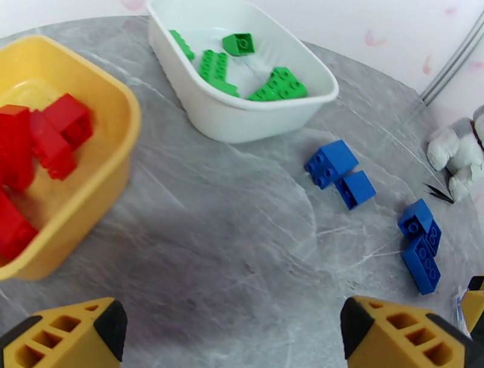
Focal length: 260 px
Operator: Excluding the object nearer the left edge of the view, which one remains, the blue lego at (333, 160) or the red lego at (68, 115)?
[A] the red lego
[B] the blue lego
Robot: [B] the blue lego
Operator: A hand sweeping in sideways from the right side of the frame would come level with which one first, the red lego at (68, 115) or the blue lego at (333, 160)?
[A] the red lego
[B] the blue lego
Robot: [B] the blue lego
